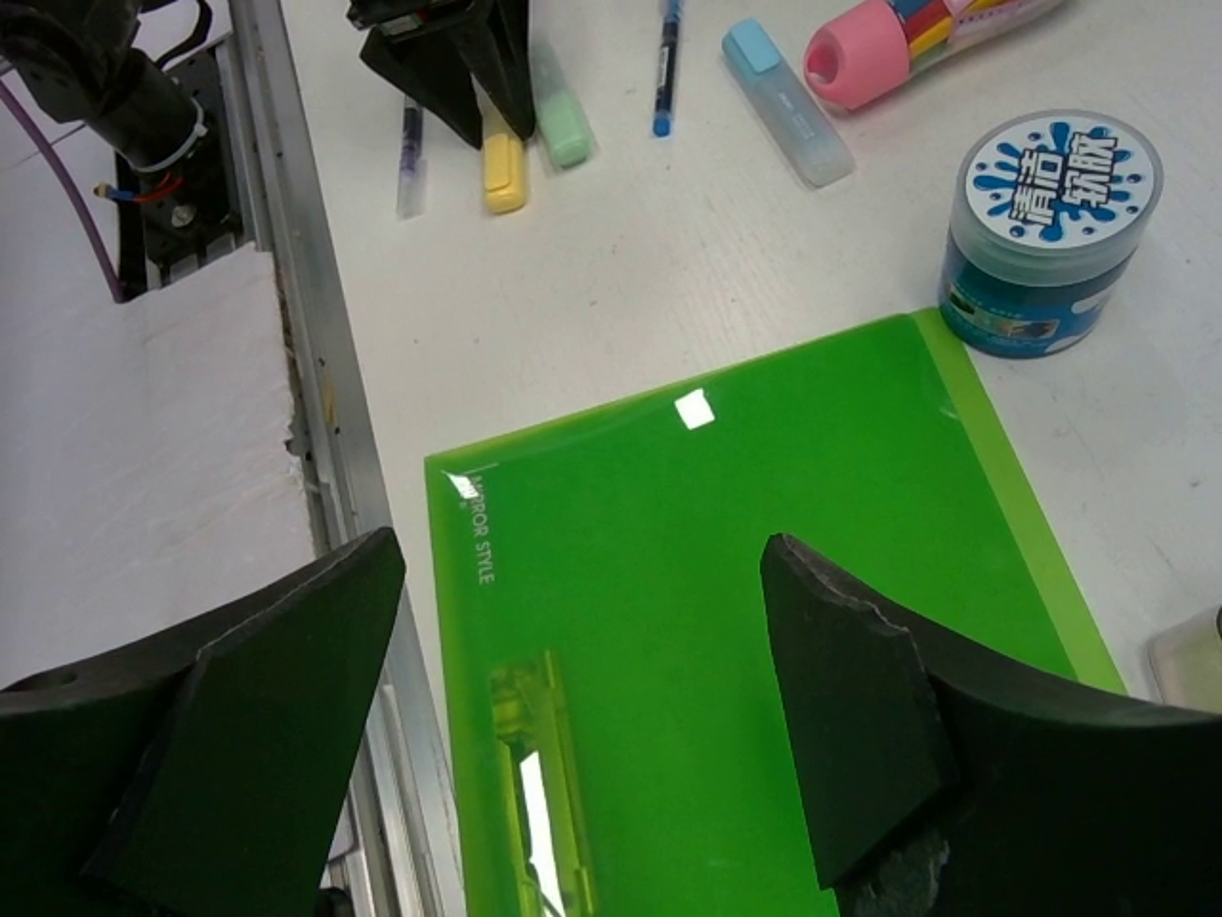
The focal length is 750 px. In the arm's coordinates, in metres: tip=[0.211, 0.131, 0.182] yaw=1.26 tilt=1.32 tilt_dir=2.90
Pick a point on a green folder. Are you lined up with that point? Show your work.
Green folder: pixel (600, 535)
Where the gripper would land, going straight down: (708, 679)
Gap right in the image ~ -0.045 m
Gap up in the image ~ 0.063 m
Image right, in the arm's axes = (cos(yaw), sin(yaw)) = (cos(1.26), sin(1.26)) = (0.306, 0.952)
Image up, in the arm's axes = (-sin(yaw), cos(yaw)) = (-0.952, 0.306)
Move = gap right * image right + gap up * image up = -0.045 * (0.306, 0.952) + 0.063 * (-0.952, 0.306) = (-0.074, -0.024) m
Target = tip + move = (0.211, 0.131) + (-0.074, -0.024) = (0.137, 0.107) m
Length of the move = sqrt((-0.074)**2 + (-0.024)**2) = 0.078 m
Lined up (within 0.02 m)? 0.078 >= 0.02, so no
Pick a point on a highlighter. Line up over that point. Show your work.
Highlighter: pixel (795, 123)
Where the gripper would land, going straight down: (708, 679)
Gap right in the image ~ 0.059 m
Gap up in the image ~ 0.267 m
Image right, in the arm's axes = (cos(yaw), sin(yaw)) = (cos(1.26), sin(1.26)) = (0.306, 0.952)
Image up, in the arm's axes = (-sin(yaw), cos(yaw)) = (-0.952, 0.306)
Move = gap right * image right + gap up * image up = 0.059 * (0.306, 0.952) + 0.267 * (-0.952, 0.306) = (-0.236, 0.138) m
Target = tip + move = (0.211, 0.131) + (-0.236, 0.138) = (-0.025, 0.269) m
Length of the move = sqrt((-0.236)**2 + 0.138**2) = 0.273 m
Lined up before the move (within 0.02 m)? 0.273 >= 0.02, so no
